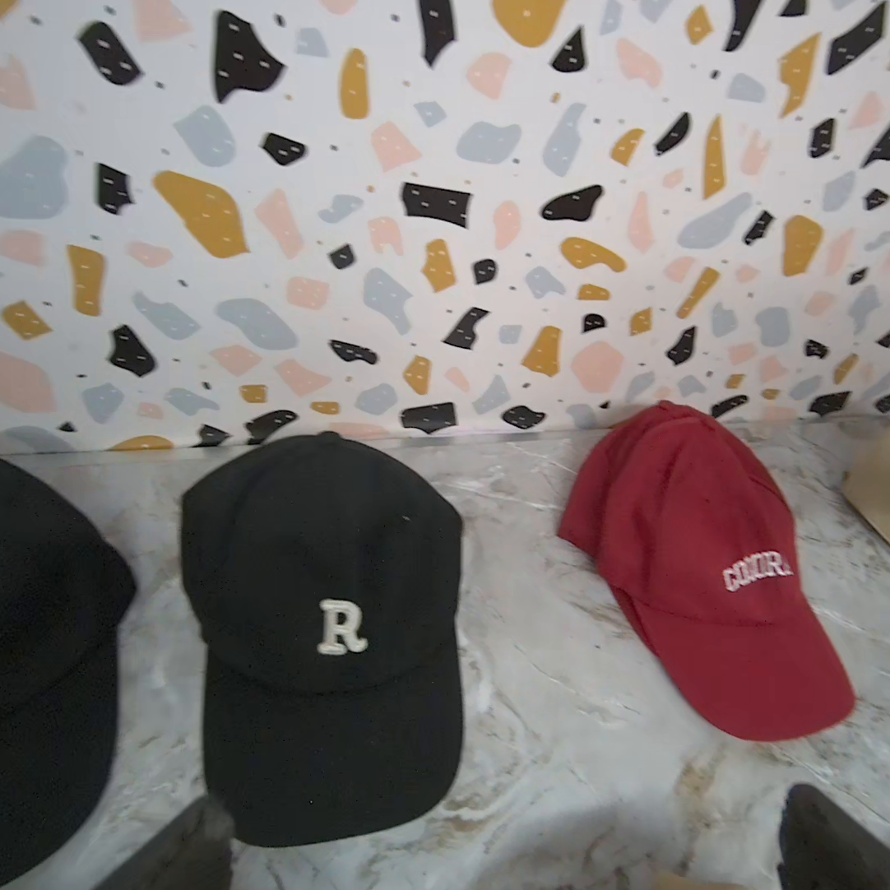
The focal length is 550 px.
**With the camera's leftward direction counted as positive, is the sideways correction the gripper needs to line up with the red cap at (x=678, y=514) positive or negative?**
Negative

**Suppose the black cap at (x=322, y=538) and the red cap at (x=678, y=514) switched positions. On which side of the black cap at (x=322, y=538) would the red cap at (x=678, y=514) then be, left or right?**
Left

